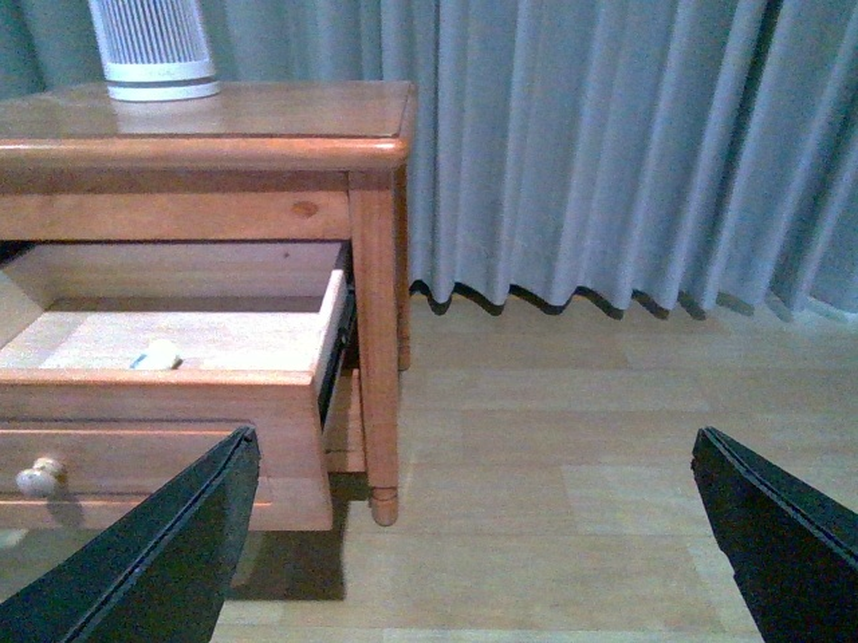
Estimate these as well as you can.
> What left-right and up-down translation of the end effector aligns it with the round knob at (40,481), leaving depth alone, in mm?
Left by 259 mm, down by 186 mm
> How far forward, along the gripper's axis, is the round knob at (40,481) from the tips of the jaws, in mm?
168 mm
